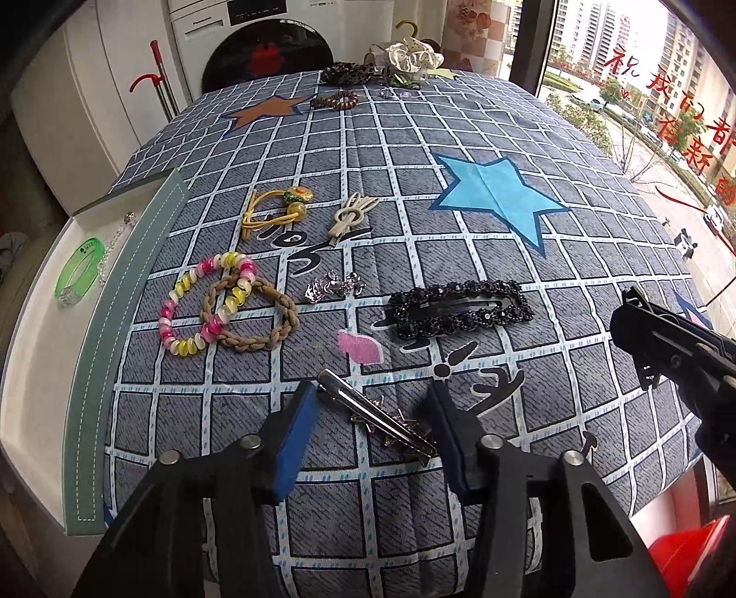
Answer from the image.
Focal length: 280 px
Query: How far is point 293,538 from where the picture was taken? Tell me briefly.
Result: In camera coordinates, point 293,538 has a depth of 9 cm.
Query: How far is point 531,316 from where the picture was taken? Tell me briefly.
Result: In camera coordinates, point 531,316 has a depth of 14 cm.
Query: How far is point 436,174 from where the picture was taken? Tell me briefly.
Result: In camera coordinates, point 436,174 has a depth of 21 cm.
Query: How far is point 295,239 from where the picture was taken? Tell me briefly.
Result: In camera coordinates, point 295,239 has a depth of 18 cm.
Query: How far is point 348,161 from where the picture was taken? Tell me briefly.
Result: In camera coordinates, point 348,161 has a depth of 22 cm.
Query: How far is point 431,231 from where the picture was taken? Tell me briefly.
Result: In camera coordinates, point 431,231 has a depth of 18 cm.
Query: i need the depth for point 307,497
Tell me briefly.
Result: From the viewpoint of this photo, point 307,497 is 10 cm away.
